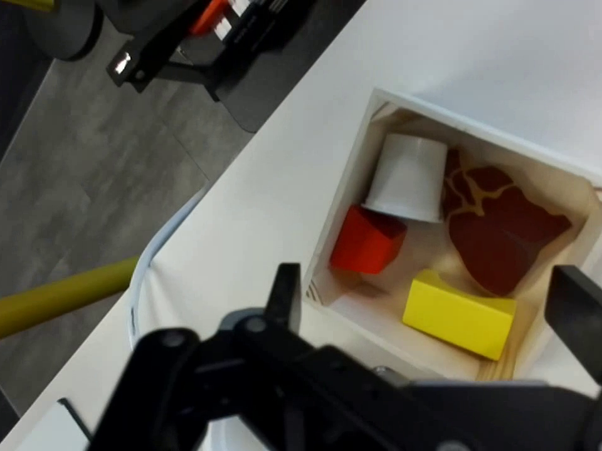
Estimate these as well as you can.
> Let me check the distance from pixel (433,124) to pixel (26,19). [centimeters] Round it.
~202cm
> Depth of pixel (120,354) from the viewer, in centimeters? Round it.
~47cm
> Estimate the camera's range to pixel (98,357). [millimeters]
~494mm
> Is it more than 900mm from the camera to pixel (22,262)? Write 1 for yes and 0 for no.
1
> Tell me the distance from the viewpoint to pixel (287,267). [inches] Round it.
~6in
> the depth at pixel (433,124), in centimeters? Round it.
~26cm
